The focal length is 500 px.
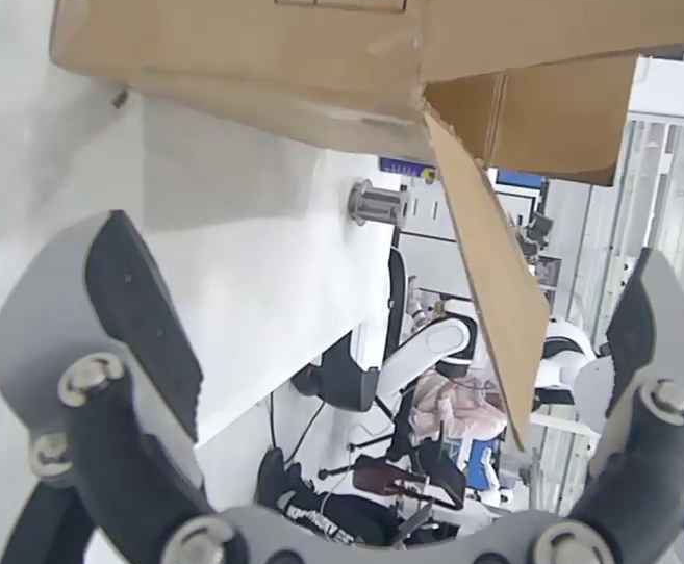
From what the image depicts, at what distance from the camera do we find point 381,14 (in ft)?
0.505

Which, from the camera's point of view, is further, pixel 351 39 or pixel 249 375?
pixel 249 375

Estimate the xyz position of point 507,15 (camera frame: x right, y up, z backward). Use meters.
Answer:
(0.043, 0.070, -0.121)

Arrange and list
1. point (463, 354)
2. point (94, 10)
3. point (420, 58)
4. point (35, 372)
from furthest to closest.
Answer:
point (463, 354) > point (94, 10) > point (420, 58) > point (35, 372)

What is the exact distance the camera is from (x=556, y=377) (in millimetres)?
1817

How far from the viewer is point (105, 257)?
9.9 centimetres

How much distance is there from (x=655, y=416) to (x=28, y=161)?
0.241 metres

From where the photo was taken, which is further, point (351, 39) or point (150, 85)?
point (150, 85)

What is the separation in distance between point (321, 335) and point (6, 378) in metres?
0.528

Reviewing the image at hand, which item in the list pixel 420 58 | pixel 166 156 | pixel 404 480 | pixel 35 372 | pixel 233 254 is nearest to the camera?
pixel 35 372

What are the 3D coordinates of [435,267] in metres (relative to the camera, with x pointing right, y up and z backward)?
(0.639, 0.096, -3.344)

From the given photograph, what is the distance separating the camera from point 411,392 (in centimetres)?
285.0

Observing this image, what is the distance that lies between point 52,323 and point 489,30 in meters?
0.123

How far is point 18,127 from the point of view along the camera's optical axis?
20.7 cm

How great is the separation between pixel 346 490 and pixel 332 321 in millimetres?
2675

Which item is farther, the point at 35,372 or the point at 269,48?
the point at 269,48

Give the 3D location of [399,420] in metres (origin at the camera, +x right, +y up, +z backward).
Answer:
(0.342, -0.811, -2.998)

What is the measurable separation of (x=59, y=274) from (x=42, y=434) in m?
0.027

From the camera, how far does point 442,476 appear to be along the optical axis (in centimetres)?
303.4

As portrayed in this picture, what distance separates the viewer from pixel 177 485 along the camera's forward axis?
77mm

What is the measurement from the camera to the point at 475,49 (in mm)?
131

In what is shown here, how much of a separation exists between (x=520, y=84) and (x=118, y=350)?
43.1cm

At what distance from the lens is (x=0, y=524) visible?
0.817 ft
